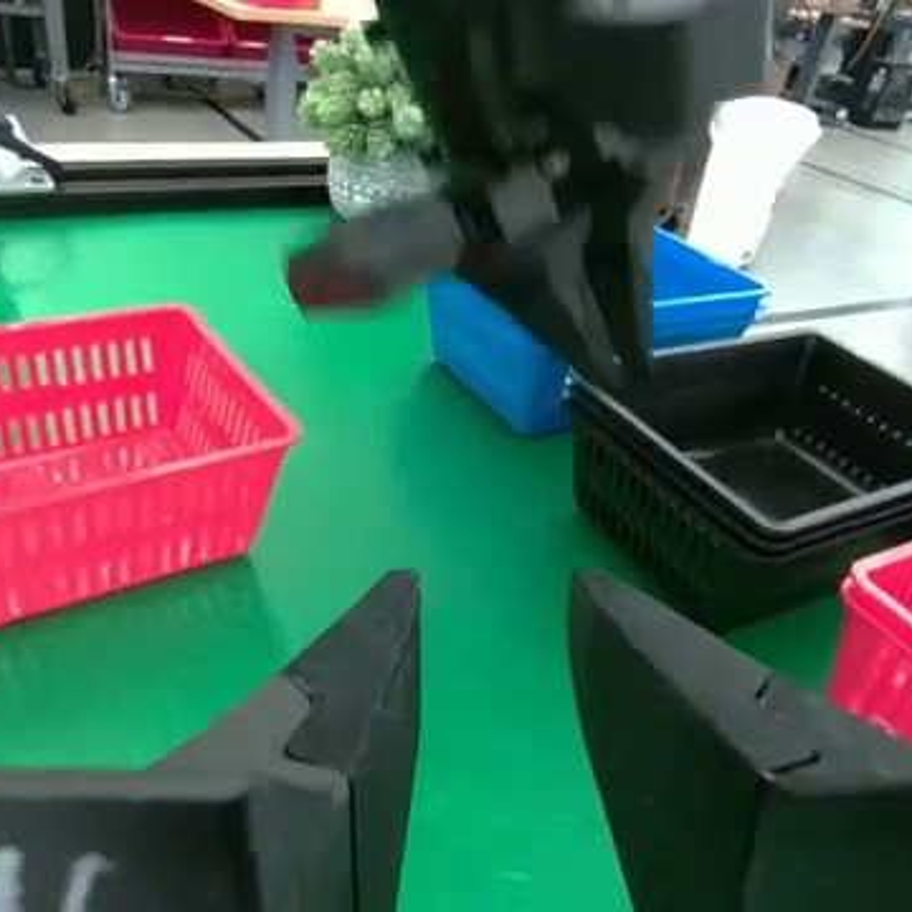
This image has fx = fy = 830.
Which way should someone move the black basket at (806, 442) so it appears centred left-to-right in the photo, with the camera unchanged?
Left.
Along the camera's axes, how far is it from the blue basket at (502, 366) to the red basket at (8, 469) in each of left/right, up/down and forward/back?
Left 20.1 cm, then down 4.8 cm, then back 6.5 cm.
